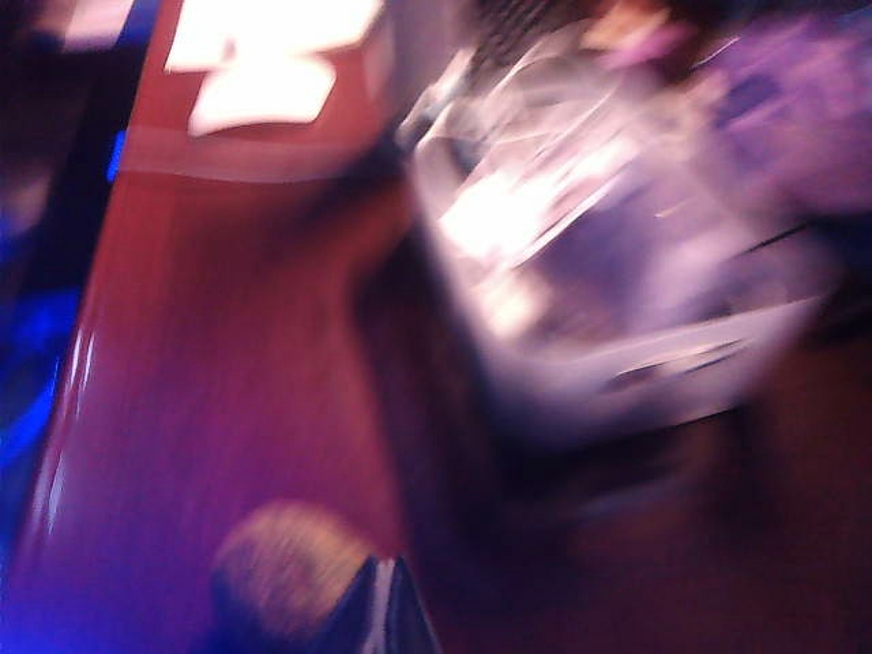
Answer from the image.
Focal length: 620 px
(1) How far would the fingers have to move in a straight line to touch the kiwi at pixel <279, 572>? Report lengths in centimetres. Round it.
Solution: I estimate 15 cm.
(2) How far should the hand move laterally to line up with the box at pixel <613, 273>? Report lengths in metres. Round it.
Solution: Around 0.08 m right.
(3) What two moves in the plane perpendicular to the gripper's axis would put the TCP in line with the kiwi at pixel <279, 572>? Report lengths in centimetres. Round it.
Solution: Shift 5 cm left and 11 cm down.
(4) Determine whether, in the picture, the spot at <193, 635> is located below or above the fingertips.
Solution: The spot at <193, 635> appears below the fingertips in the picture.
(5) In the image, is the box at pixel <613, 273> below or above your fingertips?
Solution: The box at pixel <613, 273> appears above the fingertips in the image.
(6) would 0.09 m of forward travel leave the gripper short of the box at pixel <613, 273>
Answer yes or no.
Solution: Yes.
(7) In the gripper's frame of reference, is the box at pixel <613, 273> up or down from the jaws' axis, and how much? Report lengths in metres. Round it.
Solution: Move 0.05 m down.
